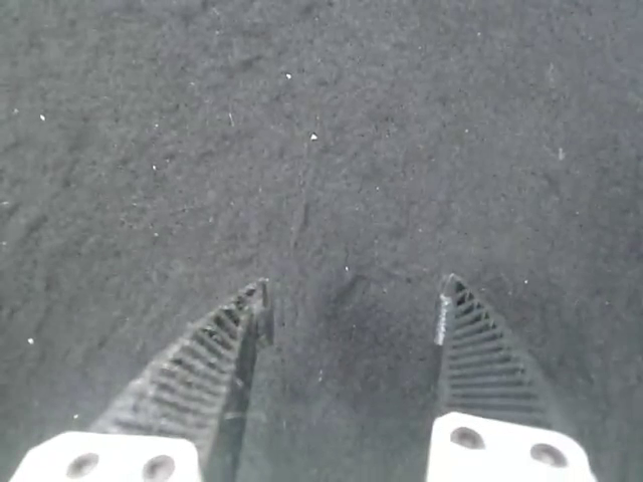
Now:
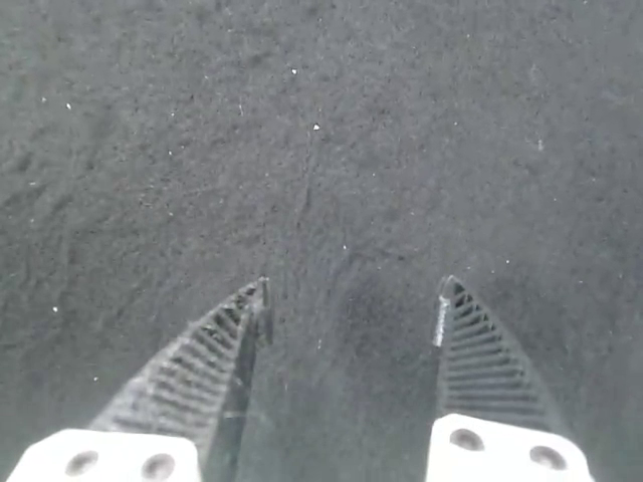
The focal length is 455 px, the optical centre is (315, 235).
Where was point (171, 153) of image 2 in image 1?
[155, 167]
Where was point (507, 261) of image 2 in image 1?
[526, 281]
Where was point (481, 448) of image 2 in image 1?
on the gripper
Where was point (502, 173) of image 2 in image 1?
[519, 184]
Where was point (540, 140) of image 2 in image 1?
[560, 147]
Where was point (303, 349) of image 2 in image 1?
[303, 382]
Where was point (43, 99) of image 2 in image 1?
[15, 111]
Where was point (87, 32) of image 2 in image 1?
[62, 36]
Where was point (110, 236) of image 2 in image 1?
[89, 260]
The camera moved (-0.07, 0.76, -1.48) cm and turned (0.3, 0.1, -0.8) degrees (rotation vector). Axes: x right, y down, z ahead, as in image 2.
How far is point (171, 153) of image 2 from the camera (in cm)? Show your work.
In image 1: (155, 167)
Lens distortion: small
Corrected for the turn = (155, 167) rotated by (-0.3, -0.1, 0.8) degrees = (155, 167)
Shift in x = 155 - 171 = -16 px
Pixels from centre = 155 - 315 = -160 px
Depth = (focal length × move right - pixels from centre × move ahead) / shift = (455 × (-0.07) - (-160) × (-1.48)) / (-16) = (-31.85 - 236.8) / (-16) = -268.65 / (-16) = 16.8 cm
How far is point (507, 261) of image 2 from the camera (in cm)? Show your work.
In image 1: (526, 281)
Lens distortion: small
Corrected for the turn = (526, 281) rotated by (-0.3, -0.1, 0.8) degrees = (524, 286)
Shift in y = 286 - 261 = 25 px
Pixels from centre = 286 - 235 = 51 px
Depth = (focal length × move down - pixels from centre × move ahead) / shift = (455 × 0.76 - 51 × (-1.48)) / 25 = (345.8 - (-75.48)) / 25 = 421.28 / 25 = 16.9 cm
